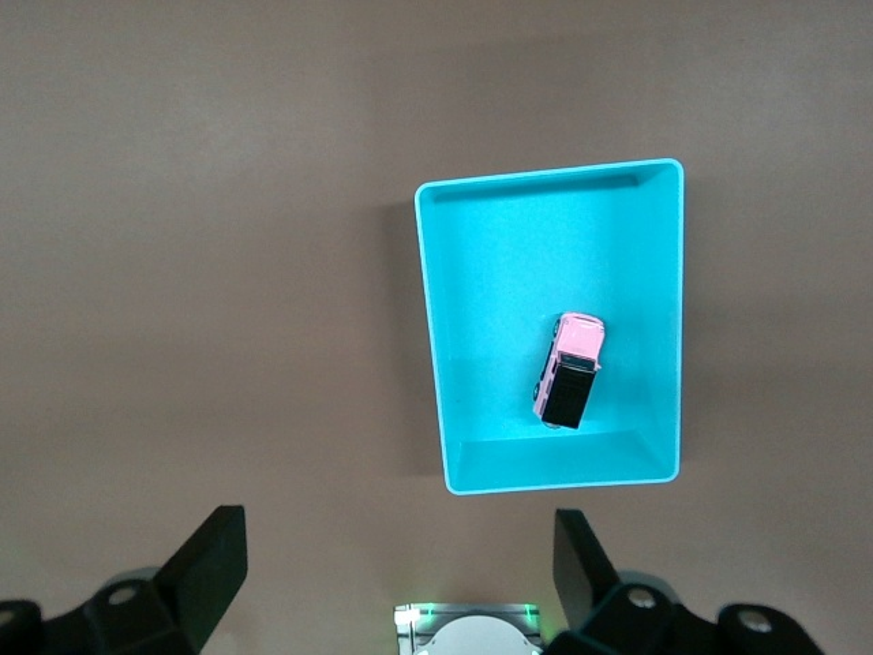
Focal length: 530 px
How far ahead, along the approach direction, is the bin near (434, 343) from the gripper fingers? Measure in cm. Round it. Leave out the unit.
35
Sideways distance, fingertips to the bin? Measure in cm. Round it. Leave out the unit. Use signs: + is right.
1
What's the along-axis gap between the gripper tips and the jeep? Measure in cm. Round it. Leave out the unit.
39
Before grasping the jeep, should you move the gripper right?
Yes.
